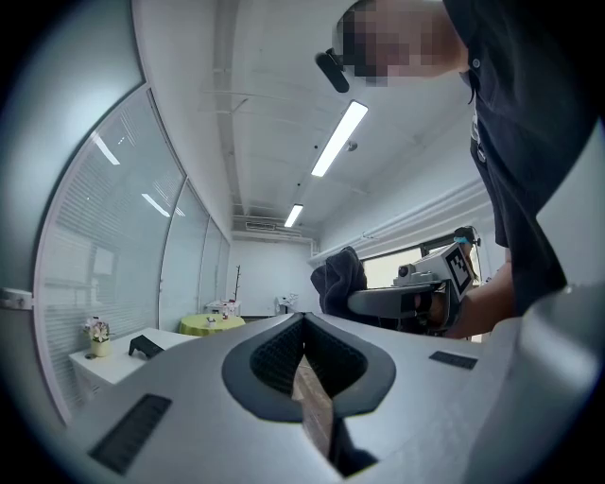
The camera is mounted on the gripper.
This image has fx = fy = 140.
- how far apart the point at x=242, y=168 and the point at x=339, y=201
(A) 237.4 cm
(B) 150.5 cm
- A
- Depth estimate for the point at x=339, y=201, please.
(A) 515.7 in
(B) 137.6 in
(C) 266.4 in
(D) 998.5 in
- B
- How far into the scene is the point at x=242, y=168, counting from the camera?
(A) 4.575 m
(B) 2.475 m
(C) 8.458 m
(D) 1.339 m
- B
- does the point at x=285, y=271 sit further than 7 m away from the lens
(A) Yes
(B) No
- B
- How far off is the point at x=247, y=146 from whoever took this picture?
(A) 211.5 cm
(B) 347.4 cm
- A
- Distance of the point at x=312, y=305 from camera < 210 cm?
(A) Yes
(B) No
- B
